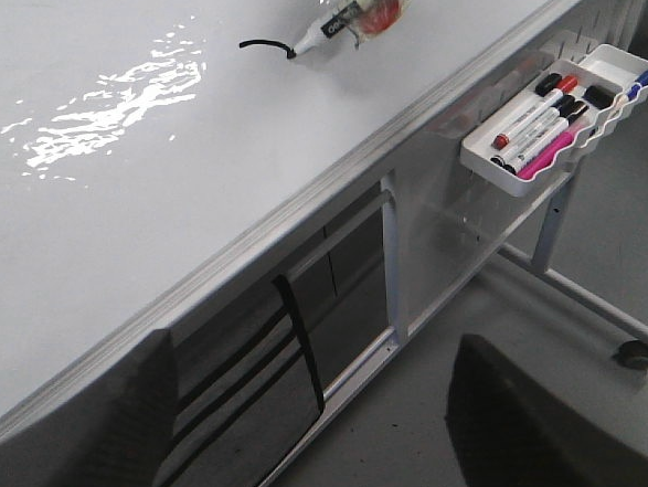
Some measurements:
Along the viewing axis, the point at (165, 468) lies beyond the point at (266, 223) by 4.4 in.
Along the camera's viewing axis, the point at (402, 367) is 46.4 in out.
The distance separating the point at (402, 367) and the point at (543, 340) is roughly 12.1 in.
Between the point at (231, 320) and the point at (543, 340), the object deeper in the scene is the point at (543, 340).
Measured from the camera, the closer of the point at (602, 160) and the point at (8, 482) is the point at (8, 482).
